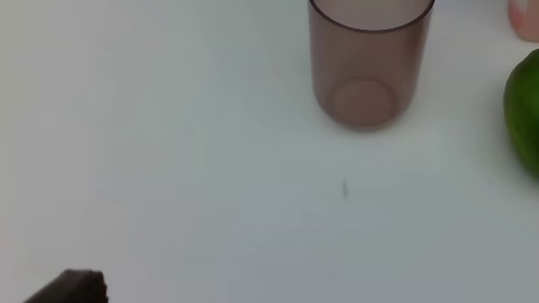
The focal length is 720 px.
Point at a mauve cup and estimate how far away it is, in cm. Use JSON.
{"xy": [369, 37], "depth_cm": 39.1}
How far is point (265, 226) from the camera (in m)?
0.422
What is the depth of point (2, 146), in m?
0.459
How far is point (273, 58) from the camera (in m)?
0.507
